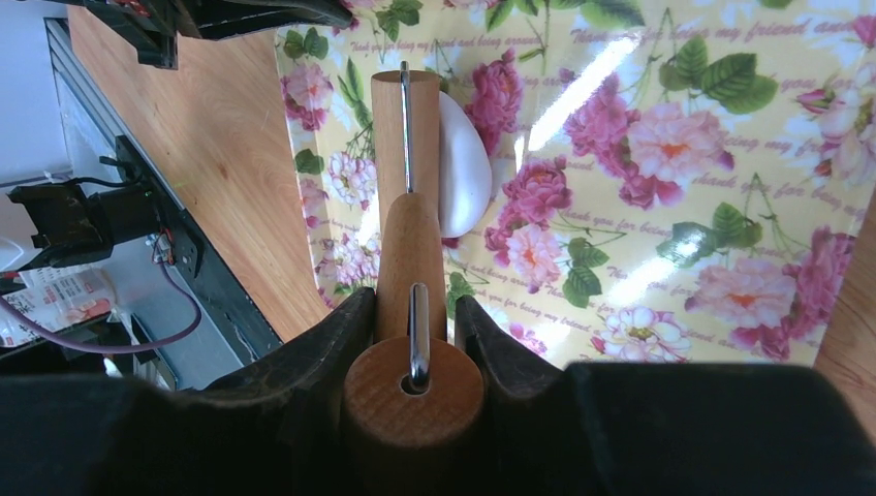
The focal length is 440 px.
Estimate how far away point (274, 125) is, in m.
0.339
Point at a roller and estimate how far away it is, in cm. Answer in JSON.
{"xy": [388, 134], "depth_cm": 18.4}
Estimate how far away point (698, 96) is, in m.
0.160
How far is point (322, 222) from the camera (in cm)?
33.0
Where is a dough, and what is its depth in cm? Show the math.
Location: (463, 165)
Opposite edges: (465, 113), (466, 232)
Span in pixels = sqrt((466 - 465)^2 + (232 - 113)^2) = 119 px
True span: about 5.6 cm
Distance from the camera = focal length * true span / span in pixels = 440 * 5.6 / 119 = 20.7 cm
